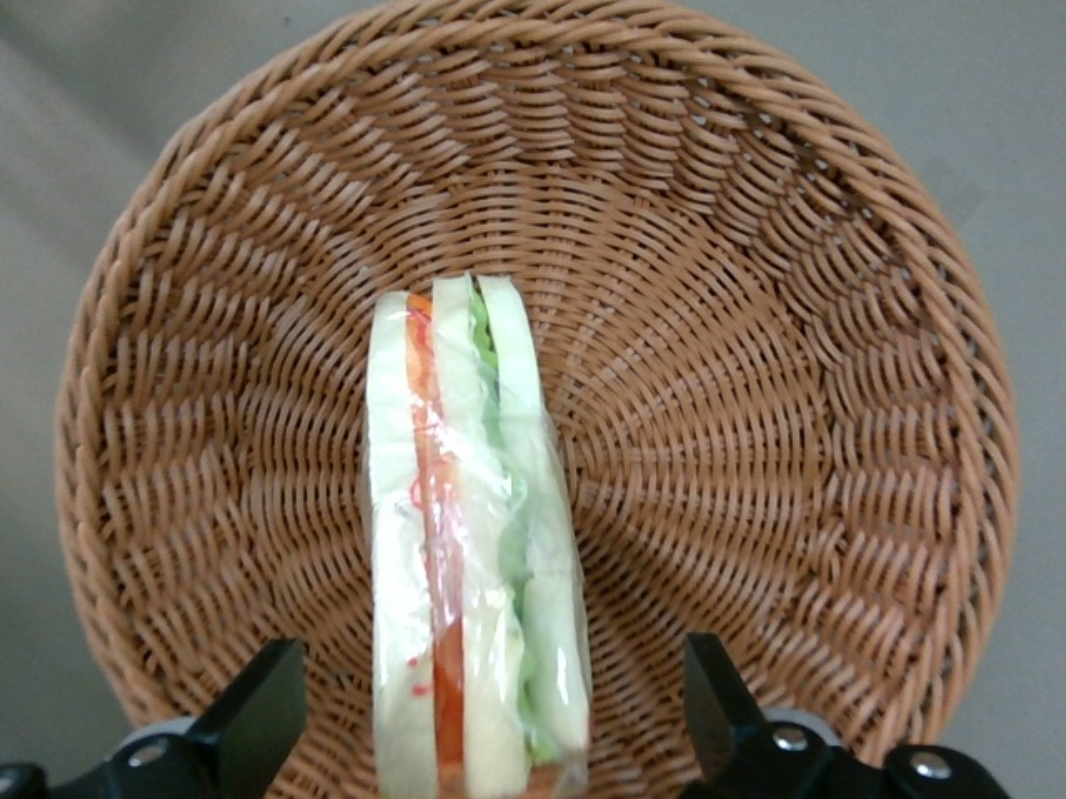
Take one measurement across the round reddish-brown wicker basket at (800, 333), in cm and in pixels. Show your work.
True span: about 28.5 cm
Opposite edges: (60, 399), (1011, 399)
Span in pixels = 1011 - 60 = 951 px
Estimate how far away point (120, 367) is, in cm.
20.5
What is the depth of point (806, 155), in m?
0.183
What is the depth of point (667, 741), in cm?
23.5
